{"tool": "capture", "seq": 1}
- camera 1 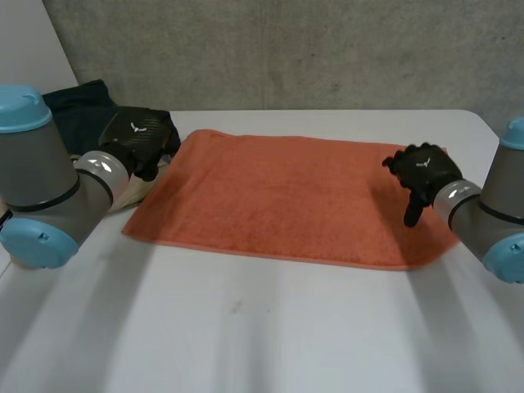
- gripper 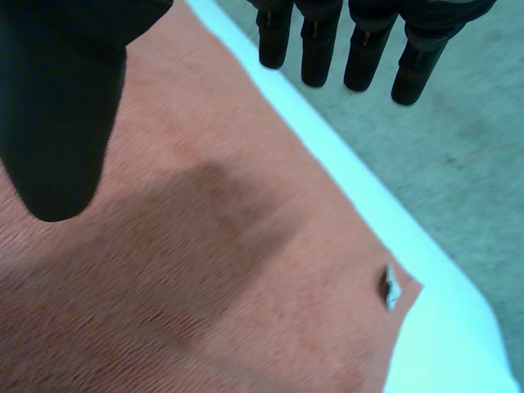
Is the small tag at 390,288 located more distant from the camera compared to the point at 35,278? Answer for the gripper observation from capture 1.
yes

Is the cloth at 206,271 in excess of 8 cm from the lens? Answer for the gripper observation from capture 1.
yes

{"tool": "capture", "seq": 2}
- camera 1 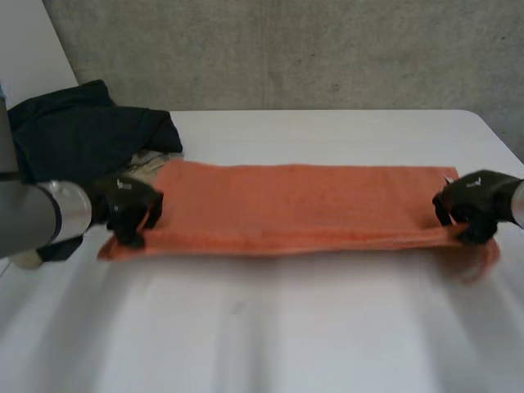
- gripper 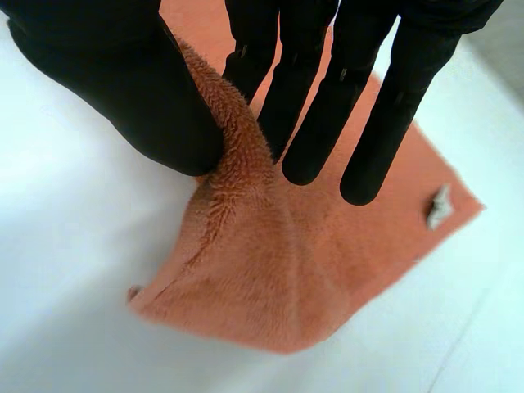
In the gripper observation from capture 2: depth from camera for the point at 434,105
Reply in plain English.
The range from the camera to the point at 434,105 is 41.9 cm.

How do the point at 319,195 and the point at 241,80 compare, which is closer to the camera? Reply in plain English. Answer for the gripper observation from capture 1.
Looking at the point at 319,195 and the point at 241,80, what sits nearer the lens is the point at 319,195.

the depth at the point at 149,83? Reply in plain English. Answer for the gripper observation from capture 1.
The range from the camera to the point at 149,83 is 27.1 cm.

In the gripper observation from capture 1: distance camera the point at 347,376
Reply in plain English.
The depth at the point at 347,376 is 21.1 cm.

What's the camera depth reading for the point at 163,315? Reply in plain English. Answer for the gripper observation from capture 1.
The distance between the lens and the point at 163,315 is 15.3 cm.

